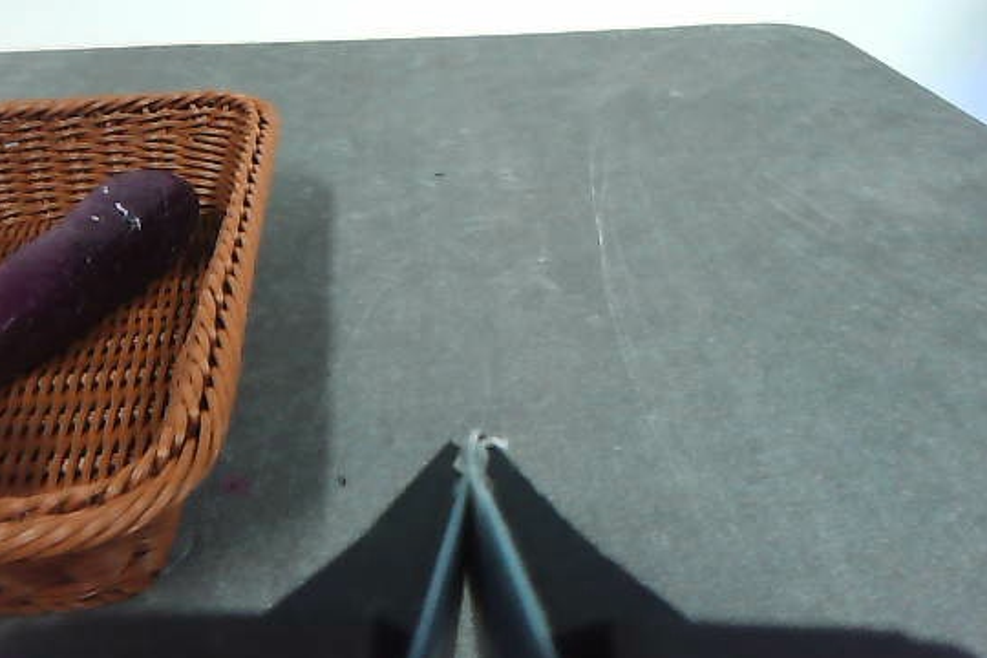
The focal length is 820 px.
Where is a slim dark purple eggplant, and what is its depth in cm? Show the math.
Pixel: (125, 234)
Edge pixels: (33, 242), (96, 322)
Apparent span = √((96 − 33)² + (322 − 242)²) = 102 px
Real span ≈ 3.8 cm
Depth = focal length × real span ÷ apparent span = 820 × 3.8 ÷ 102 = 30.5 cm
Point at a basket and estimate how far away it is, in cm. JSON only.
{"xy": [105, 435], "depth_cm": 28.8}
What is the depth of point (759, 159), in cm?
51.4
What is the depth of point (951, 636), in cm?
24.0
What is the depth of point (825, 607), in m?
0.25
